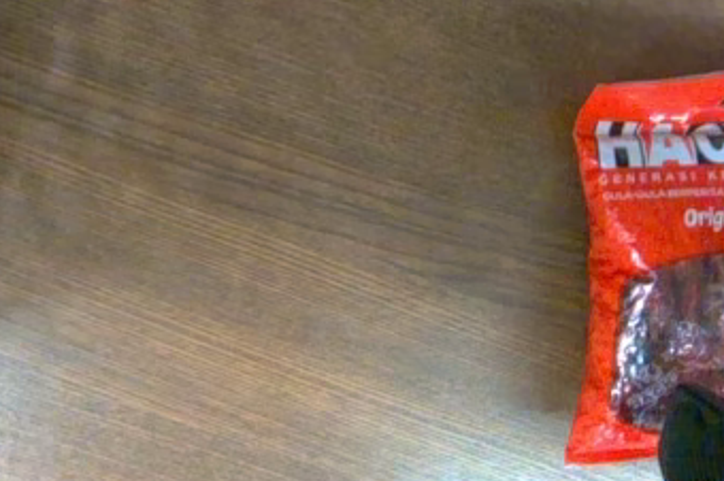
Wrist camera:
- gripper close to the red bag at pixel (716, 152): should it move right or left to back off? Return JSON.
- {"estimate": "left"}
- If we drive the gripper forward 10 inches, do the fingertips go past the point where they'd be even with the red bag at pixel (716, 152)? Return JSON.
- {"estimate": true}
